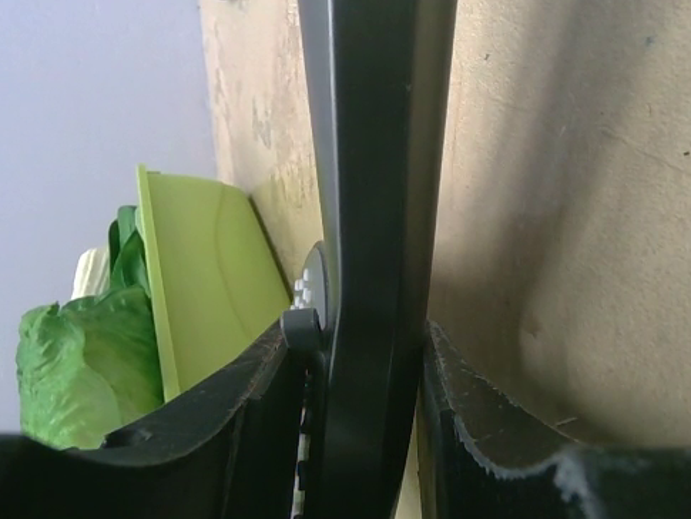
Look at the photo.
Prompt: distance camera the tray seen at (207, 275)
Response: Close to 33.2 centimetres.

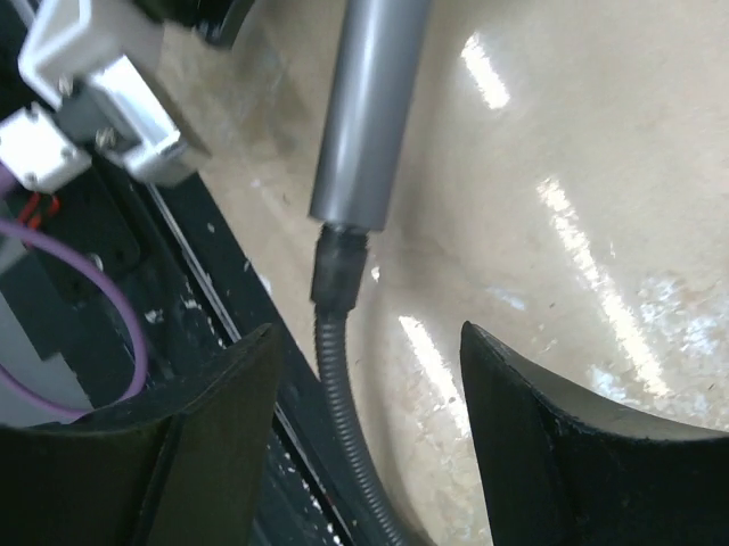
Prompt: distance camera point (103, 183)
Response: Close to 27.0 centimetres.

